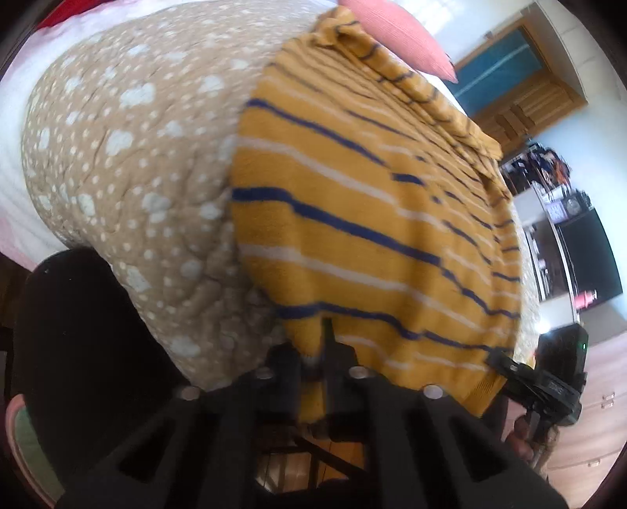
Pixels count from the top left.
**Question:** what is distance of pixel <188, 160> to the camera
Measure in centimeters.
**Answer:** 8.3 cm.

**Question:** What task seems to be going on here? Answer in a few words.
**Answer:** Handling clothing on a bed

**Question:** Distance of the mustard striped garment at <372, 219> relative to the beige dotted quilt at <129, 156> in centimeters?
**Answer:** 11.3 cm.

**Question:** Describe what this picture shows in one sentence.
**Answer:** A gripper is at the edge of a bed where a mustard garment with navy and pale stripes lies on a beige spotted quilt, with a pink pillow and a wooden door beyond.

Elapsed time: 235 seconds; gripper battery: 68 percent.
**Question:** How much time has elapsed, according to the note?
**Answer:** The elapsed time is 235 seconds.

**Question:** How far apart, point to point, are pixel <188, 160> and pixel <348, 153> in centimeters?
**Answer:** 7.3 cm.

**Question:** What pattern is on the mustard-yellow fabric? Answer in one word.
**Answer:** Stripes

